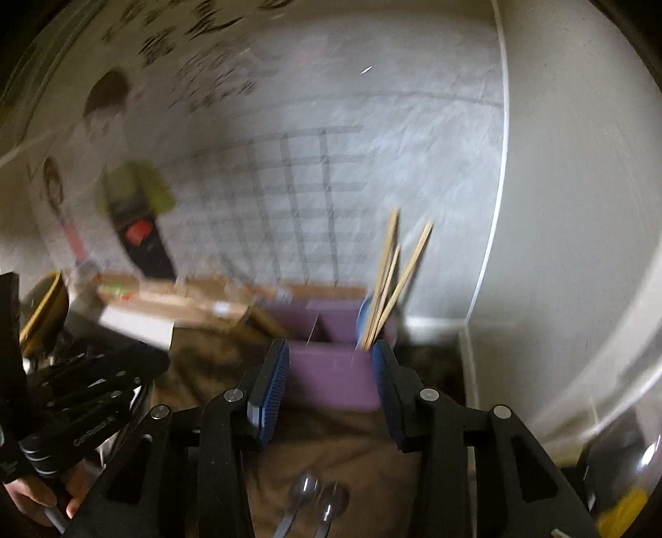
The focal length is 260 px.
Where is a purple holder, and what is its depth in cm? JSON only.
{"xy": [329, 372], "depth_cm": 26.9}
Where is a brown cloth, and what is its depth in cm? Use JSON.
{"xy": [348, 447], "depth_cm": 25.8}
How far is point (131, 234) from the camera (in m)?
0.360
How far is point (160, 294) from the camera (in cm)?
45.2
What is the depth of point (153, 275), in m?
0.418
